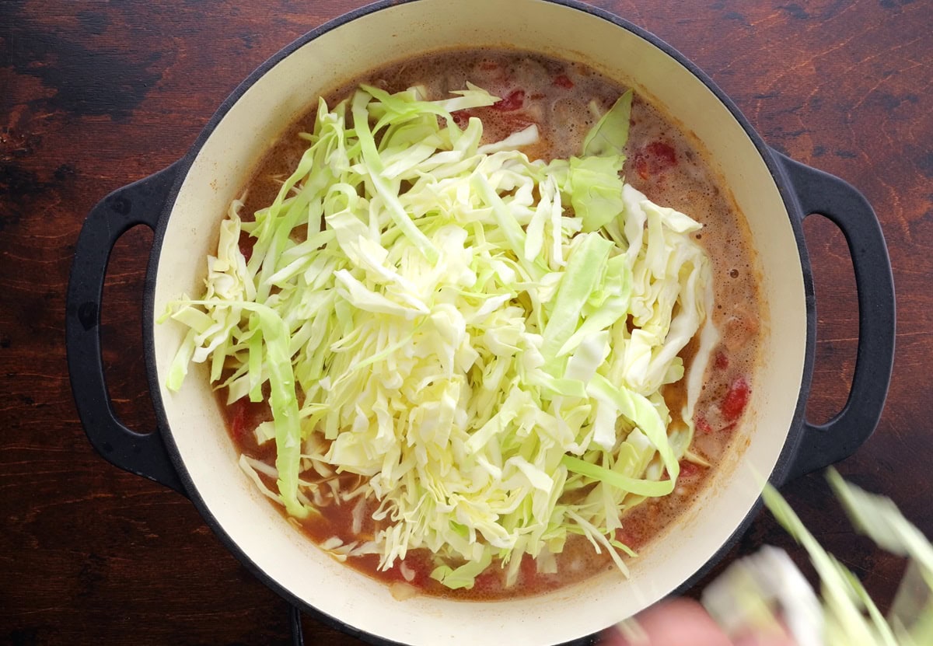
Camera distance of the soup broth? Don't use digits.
Forty-six centimetres
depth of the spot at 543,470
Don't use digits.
Forty-three centimetres
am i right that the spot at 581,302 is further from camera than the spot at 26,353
No
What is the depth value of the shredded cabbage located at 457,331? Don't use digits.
Forty-one centimetres
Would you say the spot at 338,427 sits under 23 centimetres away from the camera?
No
